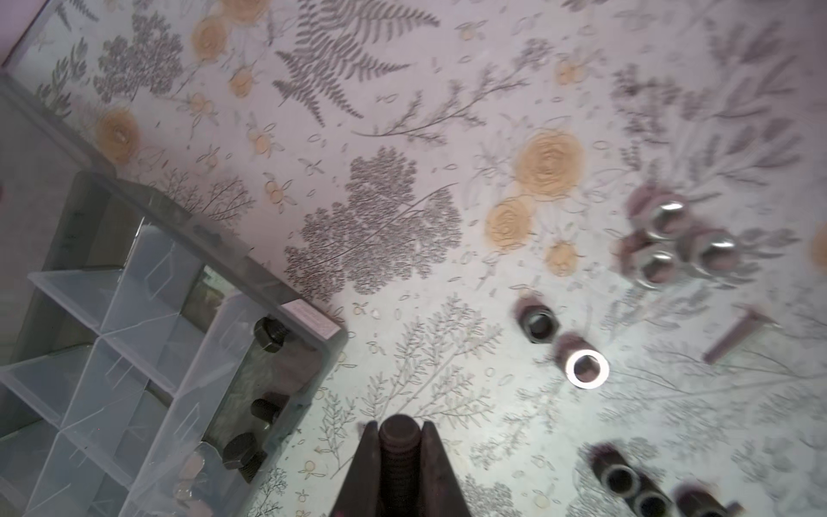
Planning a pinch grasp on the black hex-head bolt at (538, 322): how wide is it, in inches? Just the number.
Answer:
0.8
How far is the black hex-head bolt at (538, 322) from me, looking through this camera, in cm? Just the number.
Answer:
18.3
